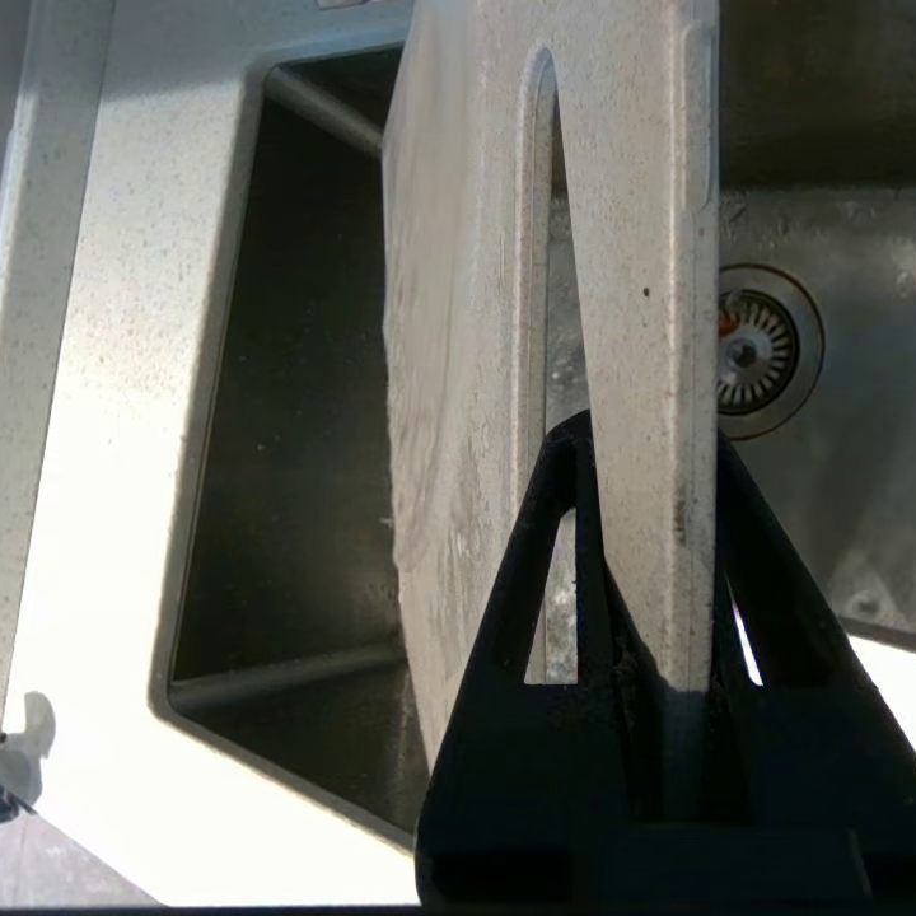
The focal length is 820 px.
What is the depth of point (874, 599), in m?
0.483
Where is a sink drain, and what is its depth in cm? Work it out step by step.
Location: (770, 332)
Edges: (769, 430), (771, 268)
Apparent size = √((771 − 769)² + (430 − 268)²) = 162 px
True size ≈ 10.6 cm
Distance = focal length × true size ÷ apparent size = 820 × 10.6 ÷ 162 = 53.7 cm
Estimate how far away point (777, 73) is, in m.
0.411
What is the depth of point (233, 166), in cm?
50.1
